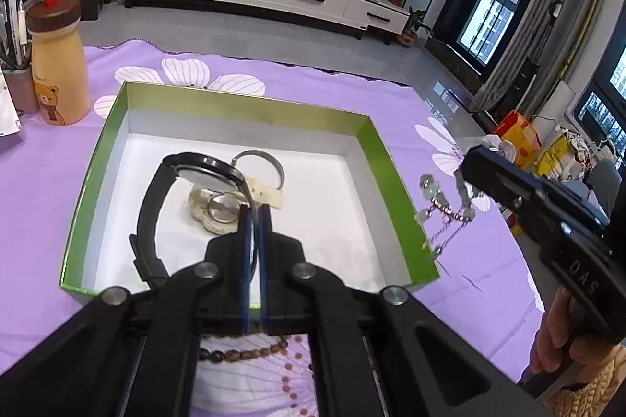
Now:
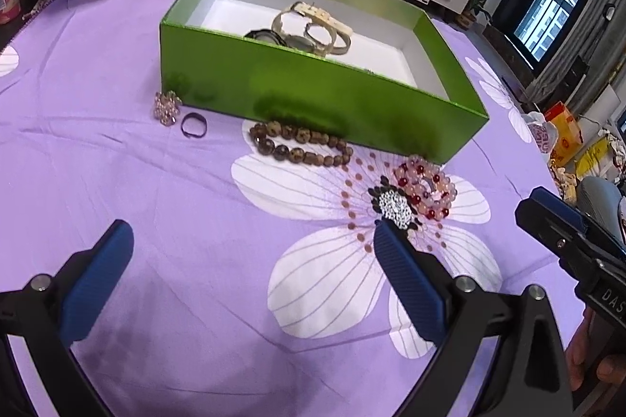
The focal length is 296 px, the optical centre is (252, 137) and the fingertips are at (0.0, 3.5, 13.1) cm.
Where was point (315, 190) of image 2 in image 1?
[255, 384]
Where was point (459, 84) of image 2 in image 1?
[410, 230]
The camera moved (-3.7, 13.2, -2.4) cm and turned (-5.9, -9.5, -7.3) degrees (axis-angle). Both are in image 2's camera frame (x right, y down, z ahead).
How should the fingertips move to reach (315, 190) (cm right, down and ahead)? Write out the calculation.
Match in image 1: (255, 384)
Lens distortion: too large to triangulate
Depth by eye ≈ 20.8 cm
Right of the camera ≈ 4.6 cm
Down from the camera ≈ 3.9 cm
From the fingertips = (right, down, depth) - fingertips = (4.6, 3.9, 20.8) - (0.0, 3.5, 13.1) = (4.6, 0.4, 7.7) cm
Between the fingers? no
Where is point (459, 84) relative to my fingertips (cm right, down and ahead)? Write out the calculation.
Match in image 1: (410, 230)
Lens distortion: too large to triangulate
Depth by eye ≈ 24.1 cm
Right of the camera ≈ 21.0 cm
Down from the camera ≈ -5.3 cm
From the fingertips = (right, down, depth) - fingertips = (21.0, -5.3, 24.1) - (0.0, 3.5, 13.1) = (21.0, -8.8, 11.0) cm
Between the fingers? no
